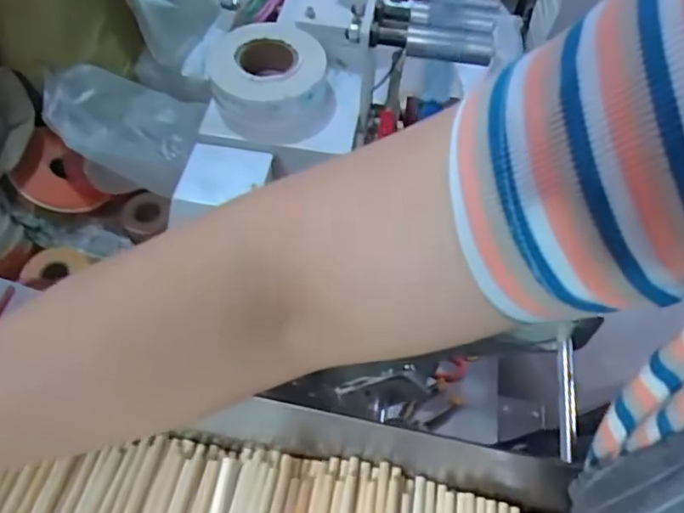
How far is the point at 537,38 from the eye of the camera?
2065 millimetres

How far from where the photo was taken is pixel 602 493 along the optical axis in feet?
0.639

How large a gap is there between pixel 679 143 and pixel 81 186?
1813 millimetres

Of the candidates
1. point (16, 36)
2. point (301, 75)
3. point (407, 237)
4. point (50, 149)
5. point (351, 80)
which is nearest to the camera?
point (407, 237)

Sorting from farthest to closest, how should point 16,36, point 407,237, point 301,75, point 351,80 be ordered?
point 16,36
point 351,80
point 301,75
point 407,237

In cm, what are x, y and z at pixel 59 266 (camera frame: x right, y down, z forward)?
(-81.1, 2.8, 167.8)

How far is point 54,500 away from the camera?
28.2 centimetres

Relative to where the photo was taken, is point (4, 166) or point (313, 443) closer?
point (313, 443)

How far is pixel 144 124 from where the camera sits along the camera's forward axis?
1.744 metres

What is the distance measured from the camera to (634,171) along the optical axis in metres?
0.147

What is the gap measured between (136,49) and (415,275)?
6.187ft

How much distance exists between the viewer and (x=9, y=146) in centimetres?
170.8

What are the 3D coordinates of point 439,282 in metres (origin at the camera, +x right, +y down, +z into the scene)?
(0.035, 0.009, 0.210)

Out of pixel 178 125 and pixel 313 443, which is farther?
pixel 178 125

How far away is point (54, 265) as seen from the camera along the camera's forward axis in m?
1.670

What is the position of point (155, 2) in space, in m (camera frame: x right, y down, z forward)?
(-0.547, -0.745, 1.709)

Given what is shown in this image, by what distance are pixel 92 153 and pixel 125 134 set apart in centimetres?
11.4

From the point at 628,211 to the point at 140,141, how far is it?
69.96 inches

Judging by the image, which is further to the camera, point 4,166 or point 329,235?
point 4,166

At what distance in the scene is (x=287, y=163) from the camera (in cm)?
82.4

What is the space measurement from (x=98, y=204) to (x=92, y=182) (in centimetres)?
6.9

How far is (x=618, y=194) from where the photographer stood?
151 millimetres
